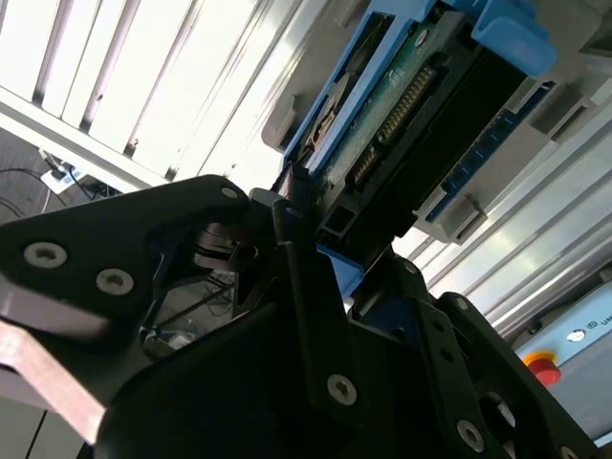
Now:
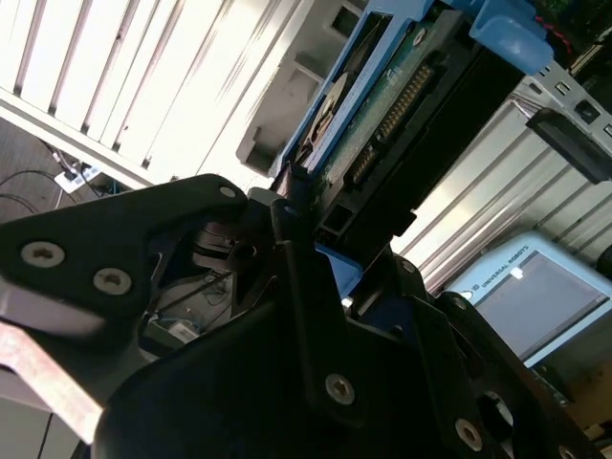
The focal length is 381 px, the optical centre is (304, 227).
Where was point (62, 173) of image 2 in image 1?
[49, 171]
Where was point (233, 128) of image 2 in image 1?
[258, 97]
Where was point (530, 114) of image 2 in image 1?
out of view
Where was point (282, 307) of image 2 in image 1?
on the gripper
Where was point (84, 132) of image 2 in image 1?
[38, 104]
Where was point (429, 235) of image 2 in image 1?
[526, 252]
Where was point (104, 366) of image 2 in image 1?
on the gripper
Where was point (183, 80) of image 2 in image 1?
[183, 21]
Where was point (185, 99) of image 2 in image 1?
[186, 52]
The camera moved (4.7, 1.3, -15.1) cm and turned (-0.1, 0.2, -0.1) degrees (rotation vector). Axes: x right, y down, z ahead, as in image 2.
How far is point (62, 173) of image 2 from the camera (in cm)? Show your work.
Match in image 1: (49, 171)
Lens distortion: small
With the camera's turn undone = (49, 171) rotated by (0.1, -0.2, 0.1) degrees = (47, 170)
Shift in x = 47 − 62 = -15 px
Pixels from centre = 47 − 304 = -257 px
Depth = (focal length × move right − pixels from centre × move ahead) / shift = (381 × 4.7 − (-257) × (-15.1)) / (-15) = (1790.7 − 3880.7) / (-15) = -2090 / (-15) = 139.3 cm
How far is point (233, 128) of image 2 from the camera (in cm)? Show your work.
Match in image 1: (258, 97)
Lens distortion: small
With the camera's turn undone = (258, 97) rotated by (0.1, -0.2, 0.1) degrees = (257, 96)
Shift in y = 96 − 128 = -32 px
Pixels from centre = 96 − 227 = -131 px
Depth = (focal length × move down − pixels from centre × move ahead) / shift = (381 × 1.3 − (-131) × (-15.1)) / (-32) = (495.3 − 1978.1) / (-32) = -1482.8 / (-32) = 46.3 cm
